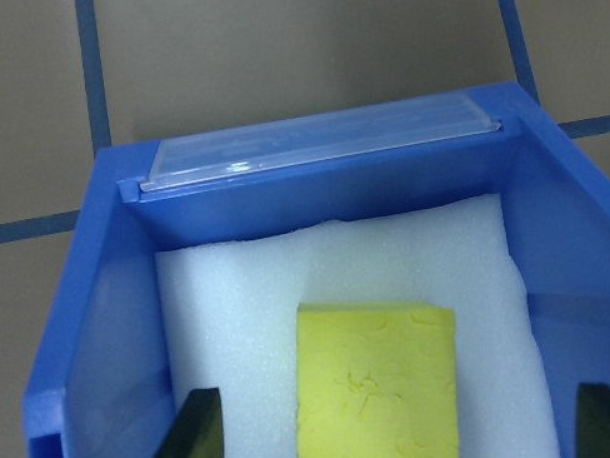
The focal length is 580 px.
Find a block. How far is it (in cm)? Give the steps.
Location: (378, 391)
Endpoints: (296, 395), (455, 391)
Size in pixels = √((455 - 296)² + (395 - 391)²) = 159 px
Real size ≈ 5.8 cm
Depth = focal length × real size / size in pixels = 580 × 5.8 / 159 = 21.2 cm
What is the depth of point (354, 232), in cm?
28.0
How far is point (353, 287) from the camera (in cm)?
27.4
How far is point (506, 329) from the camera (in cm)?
27.6
